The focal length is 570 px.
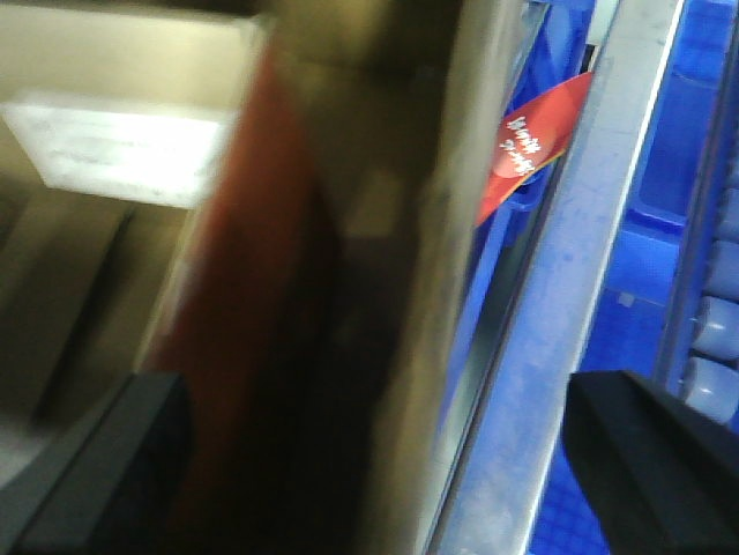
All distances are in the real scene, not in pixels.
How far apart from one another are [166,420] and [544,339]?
7.33 inches

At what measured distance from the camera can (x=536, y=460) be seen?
0.220 metres

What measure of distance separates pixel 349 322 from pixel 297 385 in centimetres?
4.0

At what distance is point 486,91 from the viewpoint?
126mm

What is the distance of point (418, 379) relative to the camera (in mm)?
114

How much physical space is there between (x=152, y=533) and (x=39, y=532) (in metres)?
0.027

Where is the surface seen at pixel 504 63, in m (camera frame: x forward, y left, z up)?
(0.139, -0.033, 0.047)

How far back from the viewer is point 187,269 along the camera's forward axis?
0.442ft

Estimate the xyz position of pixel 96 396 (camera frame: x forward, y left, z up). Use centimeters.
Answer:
(27.7, 13.1, -6.6)

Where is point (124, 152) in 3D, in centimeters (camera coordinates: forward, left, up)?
(26.0, 11.0, 4.8)

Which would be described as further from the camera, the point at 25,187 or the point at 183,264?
the point at 25,187

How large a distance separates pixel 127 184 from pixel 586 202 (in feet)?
0.747

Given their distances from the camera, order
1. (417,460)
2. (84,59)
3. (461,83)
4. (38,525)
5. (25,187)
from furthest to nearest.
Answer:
(25,187) → (84,59) → (461,83) → (417,460) → (38,525)

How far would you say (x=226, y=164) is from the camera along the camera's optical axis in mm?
146

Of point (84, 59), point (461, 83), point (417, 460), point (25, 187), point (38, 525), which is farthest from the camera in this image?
point (25, 187)

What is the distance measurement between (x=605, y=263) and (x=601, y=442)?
0.633ft

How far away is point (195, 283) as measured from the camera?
140 mm

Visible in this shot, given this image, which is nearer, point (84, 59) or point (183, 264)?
point (183, 264)

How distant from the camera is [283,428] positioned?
0.851 ft

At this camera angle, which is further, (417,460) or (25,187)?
(25,187)

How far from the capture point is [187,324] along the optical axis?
0.143 metres

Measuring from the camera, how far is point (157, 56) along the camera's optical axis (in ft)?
0.637

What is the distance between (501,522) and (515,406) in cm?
4.3
